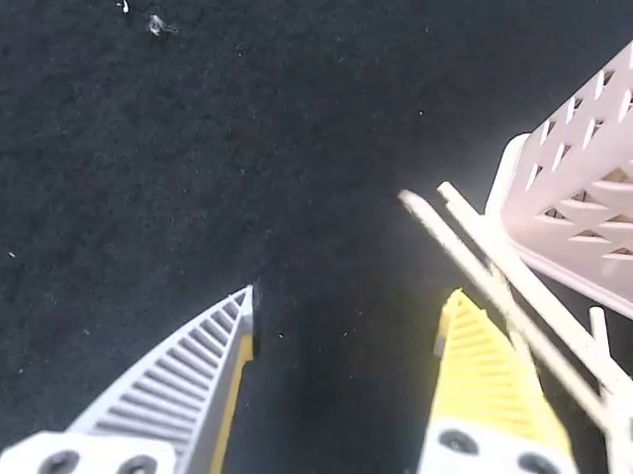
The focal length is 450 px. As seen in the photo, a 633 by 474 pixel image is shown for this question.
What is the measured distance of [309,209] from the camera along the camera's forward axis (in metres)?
0.194

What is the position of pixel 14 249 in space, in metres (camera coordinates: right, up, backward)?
(-0.106, -0.007, -0.165)

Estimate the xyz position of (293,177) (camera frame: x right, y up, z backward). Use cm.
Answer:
(-0.5, 2.4, -19.8)

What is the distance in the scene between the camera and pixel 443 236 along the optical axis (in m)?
0.200

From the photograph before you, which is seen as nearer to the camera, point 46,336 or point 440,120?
point 46,336

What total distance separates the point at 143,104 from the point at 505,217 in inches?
6.46

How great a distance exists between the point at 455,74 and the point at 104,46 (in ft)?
0.567

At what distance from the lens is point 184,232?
180 mm

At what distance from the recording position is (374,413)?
6.72 inches

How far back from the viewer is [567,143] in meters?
0.168

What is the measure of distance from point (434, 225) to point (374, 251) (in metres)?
0.031

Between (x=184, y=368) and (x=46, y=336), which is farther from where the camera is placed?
(x=46, y=336)

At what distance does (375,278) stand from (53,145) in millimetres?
141

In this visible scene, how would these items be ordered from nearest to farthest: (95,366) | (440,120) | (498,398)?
(498,398), (95,366), (440,120)

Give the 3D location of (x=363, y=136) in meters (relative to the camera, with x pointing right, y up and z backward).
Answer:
(0.027, 0.045, -0.213)

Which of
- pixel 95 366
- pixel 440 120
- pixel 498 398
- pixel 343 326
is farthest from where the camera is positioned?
pixel 440 120

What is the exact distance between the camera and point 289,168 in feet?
0.653

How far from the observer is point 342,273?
7.38 inches

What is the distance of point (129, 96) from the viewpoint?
0.196 m

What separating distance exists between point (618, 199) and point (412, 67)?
124mm

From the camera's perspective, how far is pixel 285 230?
0.189 meters
